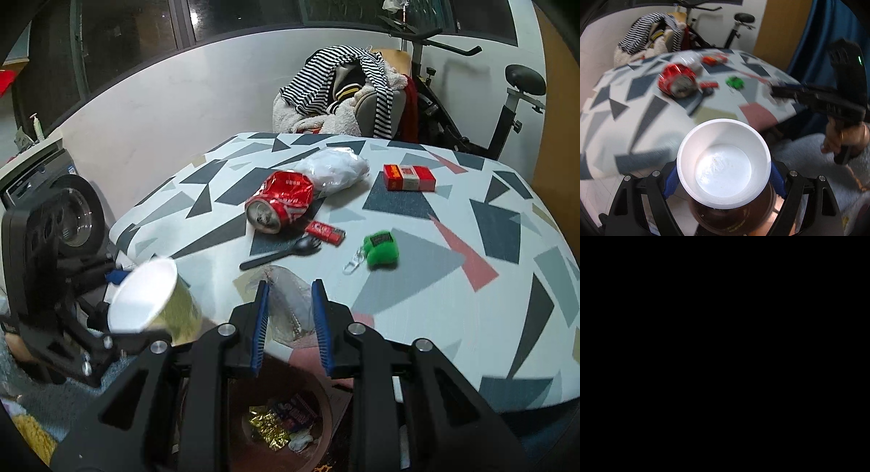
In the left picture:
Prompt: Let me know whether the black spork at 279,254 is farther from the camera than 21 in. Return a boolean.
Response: false

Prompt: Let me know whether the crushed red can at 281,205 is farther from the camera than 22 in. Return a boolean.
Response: false

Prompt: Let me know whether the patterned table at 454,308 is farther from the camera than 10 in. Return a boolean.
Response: false

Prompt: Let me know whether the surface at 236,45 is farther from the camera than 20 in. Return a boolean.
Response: true

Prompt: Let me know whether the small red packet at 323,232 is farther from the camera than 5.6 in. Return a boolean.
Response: true

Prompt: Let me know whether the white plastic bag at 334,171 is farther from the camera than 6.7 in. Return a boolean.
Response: true

